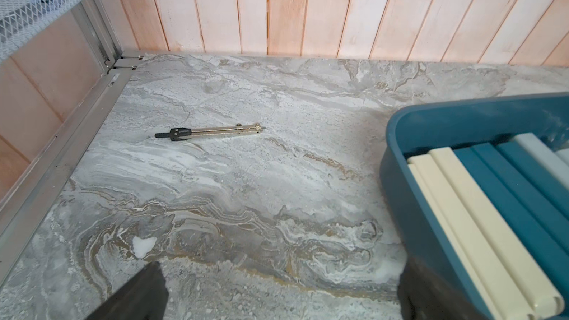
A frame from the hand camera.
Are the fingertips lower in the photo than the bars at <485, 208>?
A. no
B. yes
B. yes
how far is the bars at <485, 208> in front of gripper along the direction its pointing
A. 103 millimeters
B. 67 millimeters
A. 103 millimeters
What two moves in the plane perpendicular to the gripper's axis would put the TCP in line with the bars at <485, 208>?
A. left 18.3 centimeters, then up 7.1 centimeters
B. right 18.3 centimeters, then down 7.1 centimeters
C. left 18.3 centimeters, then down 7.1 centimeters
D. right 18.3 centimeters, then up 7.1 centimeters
B. right 18.3 centimeters, then down 7.1 centimeters
